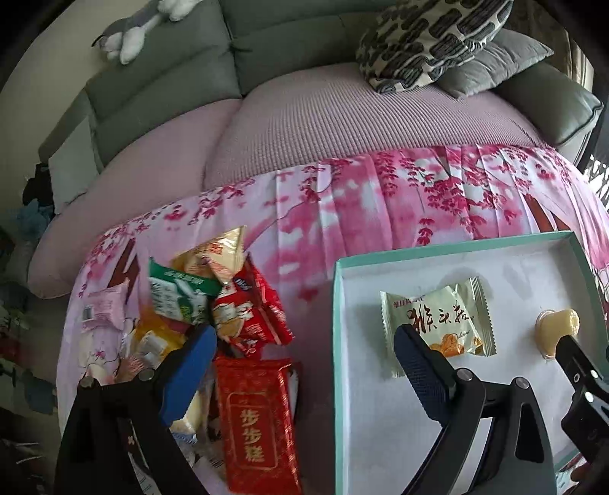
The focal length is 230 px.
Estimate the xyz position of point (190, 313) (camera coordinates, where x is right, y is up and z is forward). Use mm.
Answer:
(-101, -47, 188)

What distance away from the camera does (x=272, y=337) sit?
0.149 m

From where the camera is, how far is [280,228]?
0.805 feet

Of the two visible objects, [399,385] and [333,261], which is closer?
[399,385]

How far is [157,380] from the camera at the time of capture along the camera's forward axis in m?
0.064

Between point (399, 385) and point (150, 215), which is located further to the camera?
point (150, 215)

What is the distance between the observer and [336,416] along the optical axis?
12.3cm

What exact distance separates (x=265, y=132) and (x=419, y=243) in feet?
1.052

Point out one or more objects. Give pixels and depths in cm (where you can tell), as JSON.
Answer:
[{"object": "flat red cake packet", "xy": [255, 423], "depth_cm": 12.8}, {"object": "pale green biscuit packet", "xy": [438, 320], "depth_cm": 14.3}, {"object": "pink packet", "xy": [103, 310]}, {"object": "yellow jelly cup", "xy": [558, 329]}, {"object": "yellow packet", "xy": [217, 255], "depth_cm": 20.0}]

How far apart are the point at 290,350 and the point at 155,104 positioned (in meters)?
0.977

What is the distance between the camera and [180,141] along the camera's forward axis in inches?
19.80

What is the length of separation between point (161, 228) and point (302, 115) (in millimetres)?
305

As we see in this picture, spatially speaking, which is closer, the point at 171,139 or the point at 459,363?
the point at 459,363

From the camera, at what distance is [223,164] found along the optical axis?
0.374 metres

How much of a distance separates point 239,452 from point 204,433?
0.117ft

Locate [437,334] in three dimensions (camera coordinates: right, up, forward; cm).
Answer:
(9.3, -5.1, 13.8)

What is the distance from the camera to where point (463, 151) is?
24.7 cm

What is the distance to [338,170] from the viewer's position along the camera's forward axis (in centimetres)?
27.5
